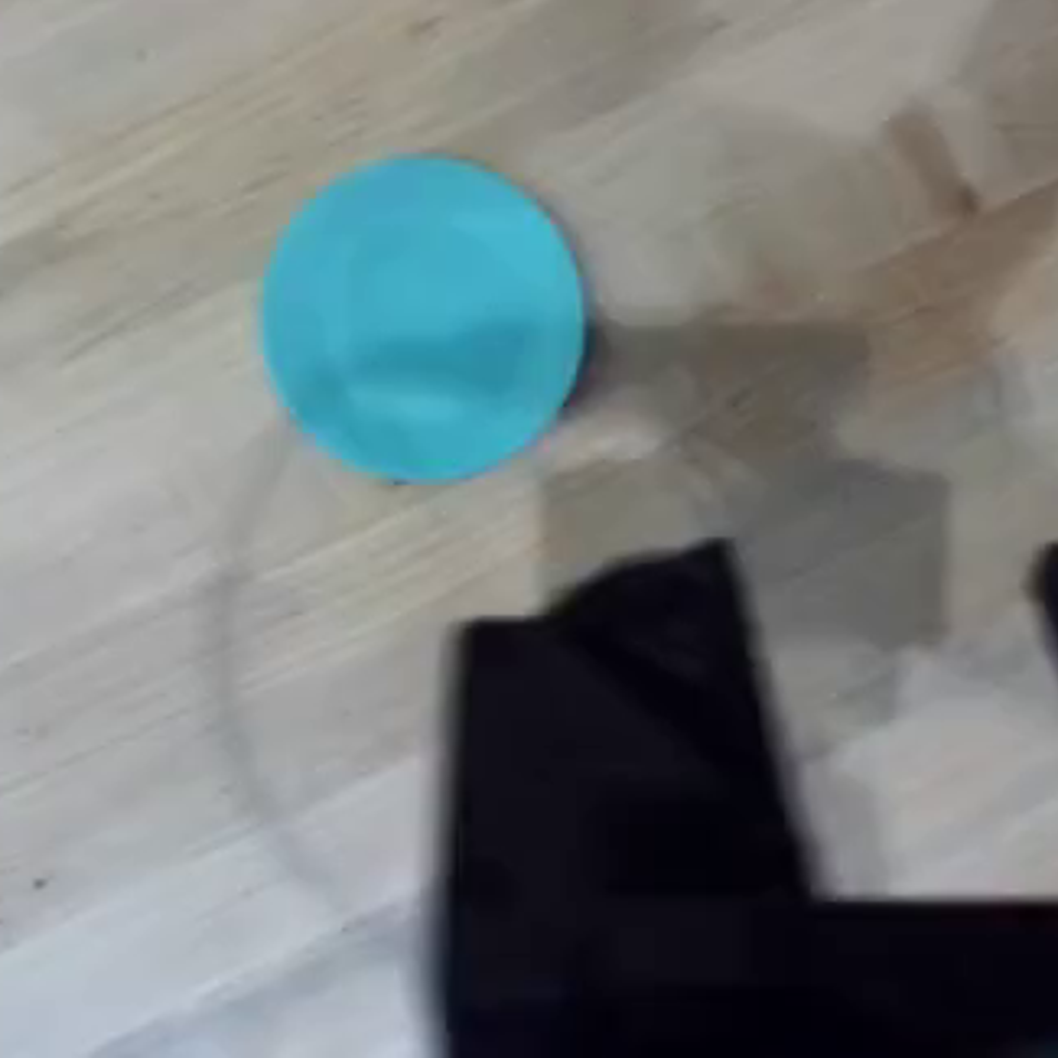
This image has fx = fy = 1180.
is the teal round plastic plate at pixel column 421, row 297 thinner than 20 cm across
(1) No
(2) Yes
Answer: (2)
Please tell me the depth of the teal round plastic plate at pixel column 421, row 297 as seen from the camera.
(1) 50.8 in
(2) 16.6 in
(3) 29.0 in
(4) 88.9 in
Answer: (2)
